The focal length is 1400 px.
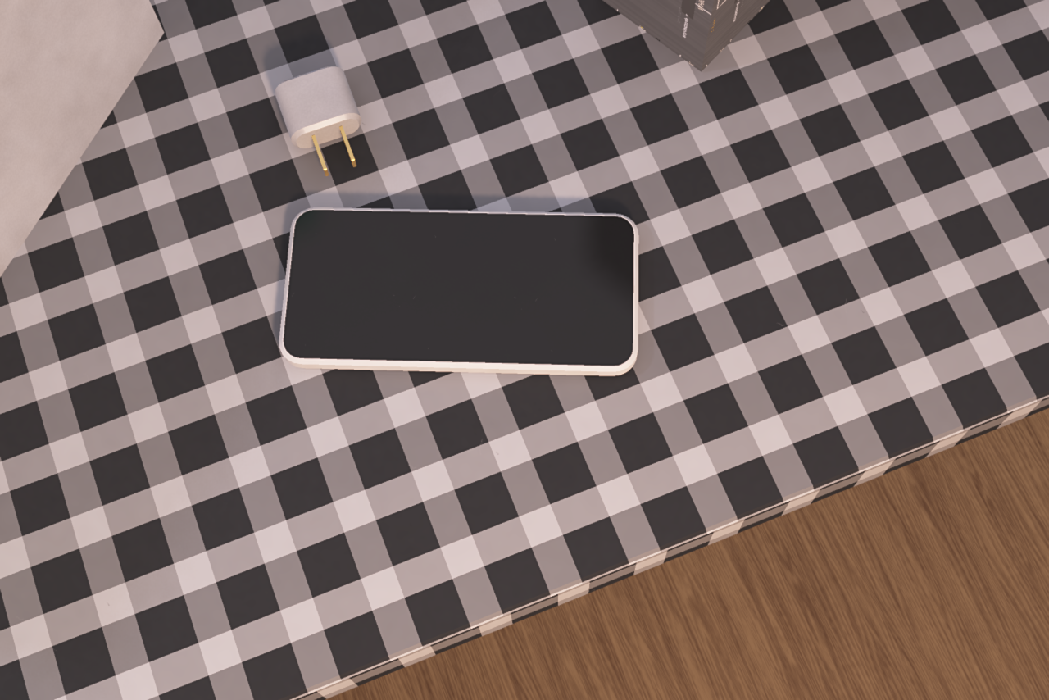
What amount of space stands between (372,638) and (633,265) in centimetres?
18.7

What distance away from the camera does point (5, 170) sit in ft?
1.885

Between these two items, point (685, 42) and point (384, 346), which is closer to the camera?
point (384, 346)

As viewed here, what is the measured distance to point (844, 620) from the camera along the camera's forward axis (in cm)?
132.3

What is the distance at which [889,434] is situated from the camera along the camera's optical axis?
0.571 m

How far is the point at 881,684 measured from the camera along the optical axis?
130.1cm

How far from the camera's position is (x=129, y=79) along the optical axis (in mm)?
635

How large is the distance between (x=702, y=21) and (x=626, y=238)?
99 mm

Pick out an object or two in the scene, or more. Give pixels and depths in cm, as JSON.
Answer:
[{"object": "plug", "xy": [319, 109], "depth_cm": 61.1}]

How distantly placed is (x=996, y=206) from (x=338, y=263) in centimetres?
28.4

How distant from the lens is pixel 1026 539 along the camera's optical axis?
134.6 centimetres

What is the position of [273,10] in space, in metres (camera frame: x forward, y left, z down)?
(0.649, 0.116, -0.157)

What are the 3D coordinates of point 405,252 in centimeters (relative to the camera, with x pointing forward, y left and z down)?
(59.6, 5.1, -4.2)

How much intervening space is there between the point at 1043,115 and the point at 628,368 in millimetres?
222

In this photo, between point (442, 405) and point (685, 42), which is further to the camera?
point (685, 42)

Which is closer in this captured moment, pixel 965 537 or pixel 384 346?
pixel 384 346

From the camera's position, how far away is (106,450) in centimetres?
57.6

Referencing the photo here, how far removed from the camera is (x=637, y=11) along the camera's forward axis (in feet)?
2.070
